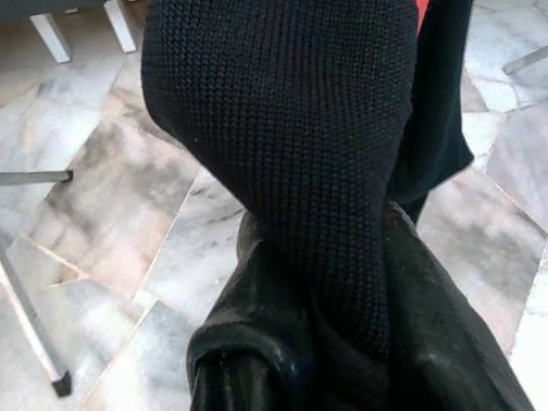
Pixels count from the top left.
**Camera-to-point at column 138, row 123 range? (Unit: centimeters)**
104.9

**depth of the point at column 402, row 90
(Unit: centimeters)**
6.9

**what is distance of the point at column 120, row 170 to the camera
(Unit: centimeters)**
97.7

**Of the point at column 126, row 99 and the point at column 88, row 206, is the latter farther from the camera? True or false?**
False

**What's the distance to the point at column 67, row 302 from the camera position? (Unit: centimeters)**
81.9

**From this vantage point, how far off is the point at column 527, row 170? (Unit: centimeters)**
90.0

